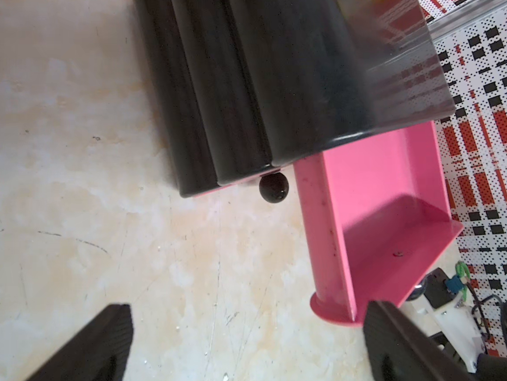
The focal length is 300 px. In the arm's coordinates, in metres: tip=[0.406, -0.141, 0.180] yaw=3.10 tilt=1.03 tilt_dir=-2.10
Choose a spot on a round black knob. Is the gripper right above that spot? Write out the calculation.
Round black knob: at (274, 185)
Going straight down, the gripper lands at: (108, 297)
Gap right in the image: about 0.132 m
Gap up in the image: about 0.094 m
Image right, in the arm's axes = (cos(yaw), sin(yaw)) = (cos(3.10), sin(3.10)) = (-0.999, 0.042)
Image up, in the arm's axes = (-sin(yaw), cos(yaw)) = (-0.042, -0.999)
Move = gap right * image right + gap up * image up = 0.132 * (-0.999, 0.042) + 0.094 * (-0.042, -0.999) = (-0.136, -0.088) m
New position = tip + move = (0.406, -0.141) + (-0.136, -0.088) = (0.270, -0.229) m
Distance to move = sqrt((-0.136)^2 + (-0.088)^2) = 0.162 m
Lined up (within 0.02 m)? 0.162 >= 0.02, so no
